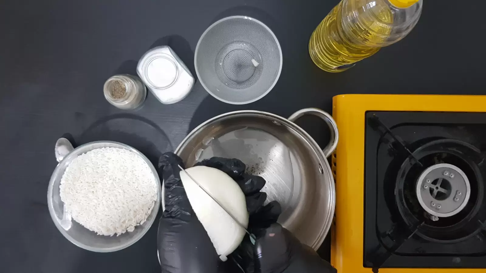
Looking at this photo, what's the depth of the gas burner cap at pixel (x=443, y=190)? Report lengths in cm. No need to be exact. Don't use digits.
Forty-seven centimetres
How far is the glass bowl of rice at pixel (x=103, y=196) away from the clear glass bowl at pixel (x=81, y=230)? Report lengths in cm. No need to be exact. Don't use digits.
Seven centimetres
The stainless steel pot at pixel (x=276, y=163): less than 27 centimetres from camera? (Y/N)
N
What is the true 3D distance from the gas burner cap at pixel (x=443, y=190) to the small spice jar at pixel (x=125, y=91)? Report lengths in cm. No need to be exact. Don't use digits.
Forty-seven centimetres
So how far away from us is the small spice jar at pixel (x=125, y=91) in this picture? Report lengths in cm. No need to be exact. Don't use digits.
Fifty-one centimetres
Need depth of the glass bowl of rice at pixel (x=103, y=196) from the camera. Report lengths in cm. No need to be exact. Don't use digits.
Fifty-two centimetres
